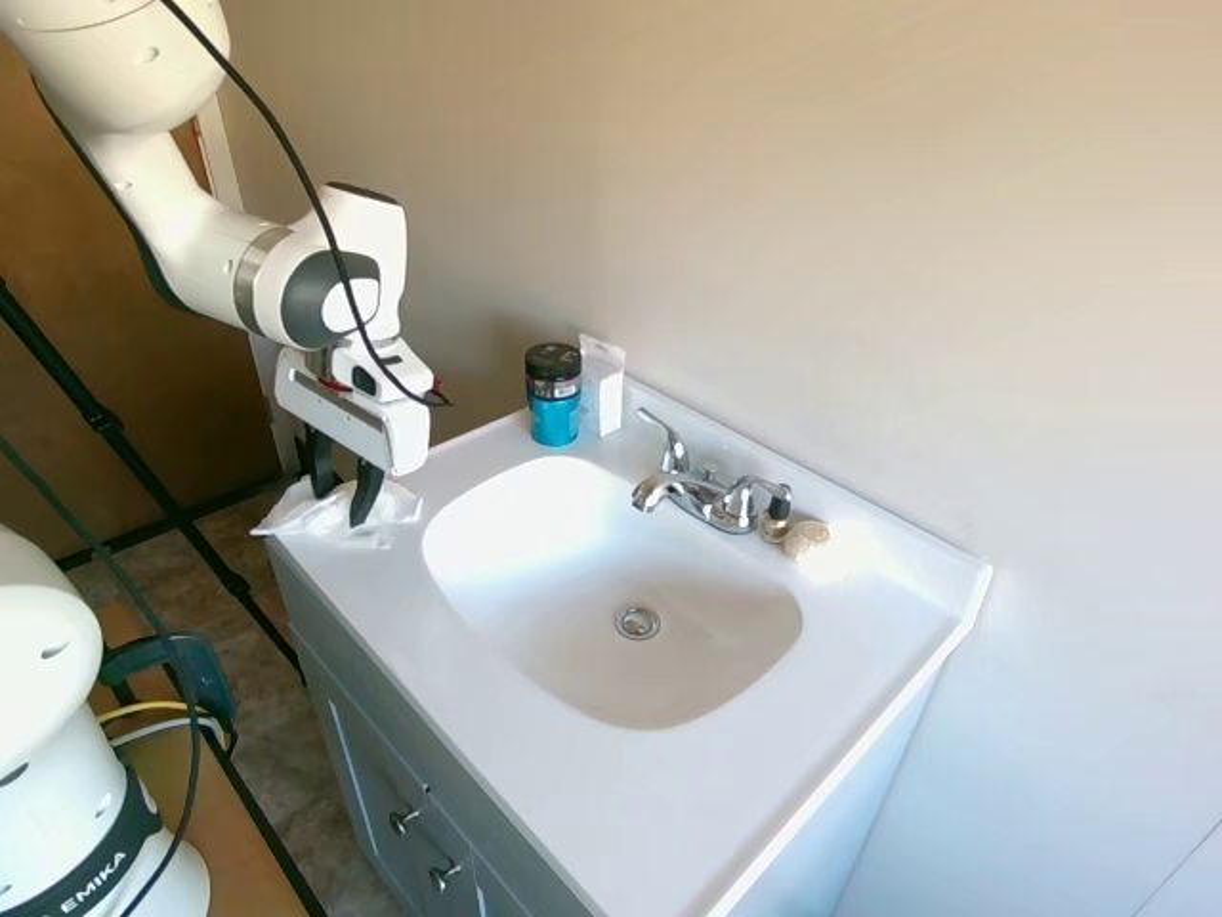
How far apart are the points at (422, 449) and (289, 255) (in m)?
0.226
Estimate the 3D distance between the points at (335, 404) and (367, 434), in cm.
5.2
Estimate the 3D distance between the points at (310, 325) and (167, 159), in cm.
15.3
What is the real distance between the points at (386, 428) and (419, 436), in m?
0.032
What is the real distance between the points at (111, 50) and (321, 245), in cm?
21.8
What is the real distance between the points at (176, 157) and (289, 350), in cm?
23.5
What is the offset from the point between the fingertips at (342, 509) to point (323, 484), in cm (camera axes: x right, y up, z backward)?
-2.2, 2.7, -0.3
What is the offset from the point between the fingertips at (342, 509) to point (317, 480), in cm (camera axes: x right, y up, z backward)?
-2.5, 3.2, 0.6
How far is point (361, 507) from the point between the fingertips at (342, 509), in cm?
5.3
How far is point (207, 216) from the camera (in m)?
0.605
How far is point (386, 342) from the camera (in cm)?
71.4
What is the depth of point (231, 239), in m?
0.592
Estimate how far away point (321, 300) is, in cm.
59.3
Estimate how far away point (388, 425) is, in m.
0.701
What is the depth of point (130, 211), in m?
0.559
